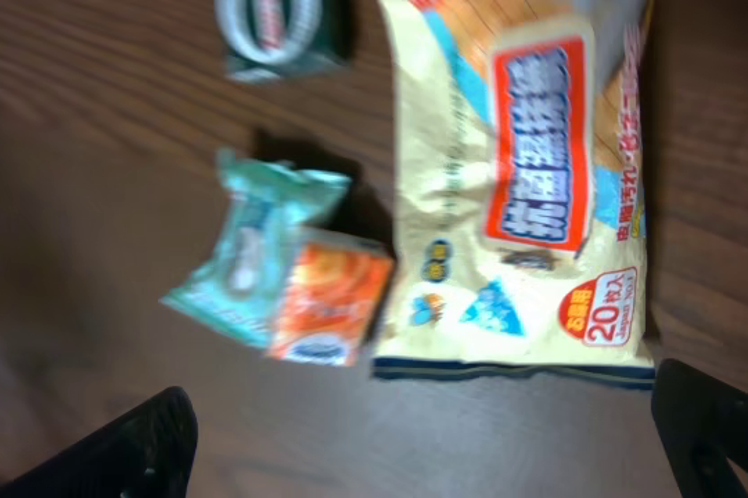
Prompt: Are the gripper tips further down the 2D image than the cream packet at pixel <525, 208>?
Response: Yep

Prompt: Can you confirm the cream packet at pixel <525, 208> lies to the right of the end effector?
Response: Yep

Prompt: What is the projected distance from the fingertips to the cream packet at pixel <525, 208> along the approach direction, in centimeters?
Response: 11.2 centimeters

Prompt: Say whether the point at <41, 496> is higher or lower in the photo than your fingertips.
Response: Lower

